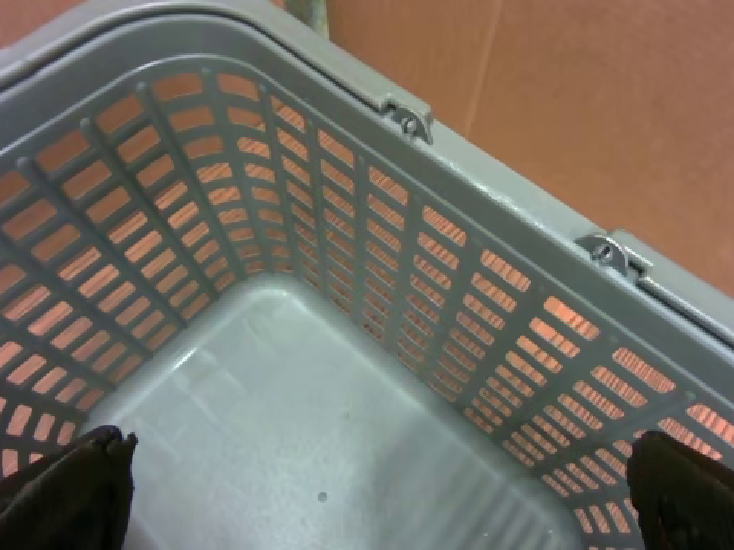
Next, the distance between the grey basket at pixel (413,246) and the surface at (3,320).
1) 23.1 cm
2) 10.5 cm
1
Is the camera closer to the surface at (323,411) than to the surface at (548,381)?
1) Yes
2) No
2
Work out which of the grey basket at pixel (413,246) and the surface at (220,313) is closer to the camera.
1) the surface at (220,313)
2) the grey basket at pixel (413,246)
2
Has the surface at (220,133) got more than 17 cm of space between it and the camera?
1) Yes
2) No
1
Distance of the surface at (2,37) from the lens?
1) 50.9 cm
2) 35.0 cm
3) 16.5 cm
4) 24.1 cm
2
